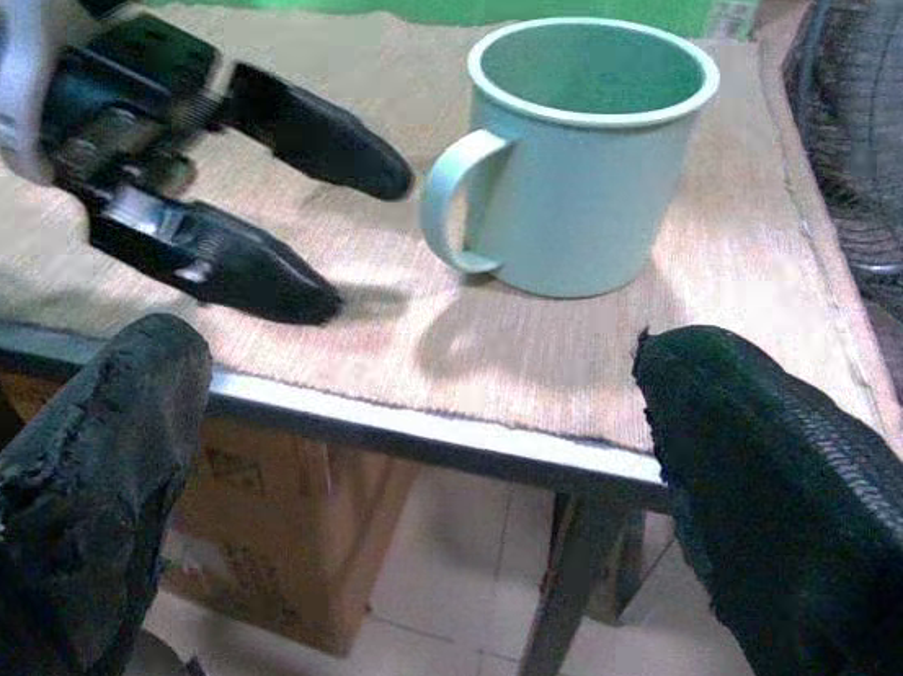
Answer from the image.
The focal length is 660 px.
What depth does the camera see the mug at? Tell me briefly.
Looks like 21.3 cm.
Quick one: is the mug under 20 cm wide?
yep
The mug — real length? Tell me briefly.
I make the mug about 10.8 cm.
